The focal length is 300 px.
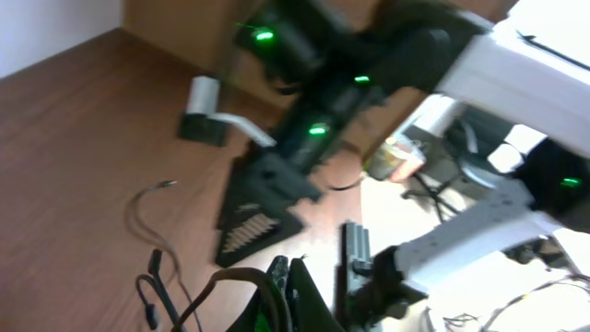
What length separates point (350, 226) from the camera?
0.677 metres

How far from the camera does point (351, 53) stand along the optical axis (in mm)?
237

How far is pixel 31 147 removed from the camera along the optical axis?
49.2 cm

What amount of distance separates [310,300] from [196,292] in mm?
448

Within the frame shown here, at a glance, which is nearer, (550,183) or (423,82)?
(423,82)

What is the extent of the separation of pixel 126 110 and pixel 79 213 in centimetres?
27.1

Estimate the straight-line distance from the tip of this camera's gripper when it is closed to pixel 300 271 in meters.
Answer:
0.016

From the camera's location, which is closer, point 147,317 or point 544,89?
point 544,89

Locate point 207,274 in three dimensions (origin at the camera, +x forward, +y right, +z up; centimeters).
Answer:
(48.0, -14.1, -17.4)

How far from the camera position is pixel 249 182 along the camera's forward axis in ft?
0.734

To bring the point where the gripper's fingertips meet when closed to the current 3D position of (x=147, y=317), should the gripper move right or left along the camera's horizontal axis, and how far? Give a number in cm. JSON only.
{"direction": "left", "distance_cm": 19.9}

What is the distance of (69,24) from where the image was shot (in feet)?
2.161

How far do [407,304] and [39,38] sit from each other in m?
0.840

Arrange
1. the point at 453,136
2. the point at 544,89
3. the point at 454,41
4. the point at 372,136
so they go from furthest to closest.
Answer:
1. the point at 453,136
2. the point at 372,136
3. the point at 544,89
4. the point at 454,41

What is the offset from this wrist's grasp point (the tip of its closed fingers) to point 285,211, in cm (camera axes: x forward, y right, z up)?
(13.8, -0.7, -0.1)

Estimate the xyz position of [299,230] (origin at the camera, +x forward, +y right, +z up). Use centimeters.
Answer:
(23.7, 0.3, -5.0)

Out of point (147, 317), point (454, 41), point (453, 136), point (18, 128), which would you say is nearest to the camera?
point (454, 41)

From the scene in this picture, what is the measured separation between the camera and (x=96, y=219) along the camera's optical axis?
1.510ft

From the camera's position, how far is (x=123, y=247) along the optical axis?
1.476ft

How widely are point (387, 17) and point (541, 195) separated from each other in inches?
10.00

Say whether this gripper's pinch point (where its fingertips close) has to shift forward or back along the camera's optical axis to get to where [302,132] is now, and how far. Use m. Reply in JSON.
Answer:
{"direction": "forward", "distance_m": 0.159}

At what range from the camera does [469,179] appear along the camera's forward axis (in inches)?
83.43

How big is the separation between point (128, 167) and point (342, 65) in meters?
0.464

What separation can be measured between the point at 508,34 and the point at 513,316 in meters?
2.081

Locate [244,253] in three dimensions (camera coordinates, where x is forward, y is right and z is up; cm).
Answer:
(24.5, -4.2, -7.1)

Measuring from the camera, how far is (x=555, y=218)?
30.8cm
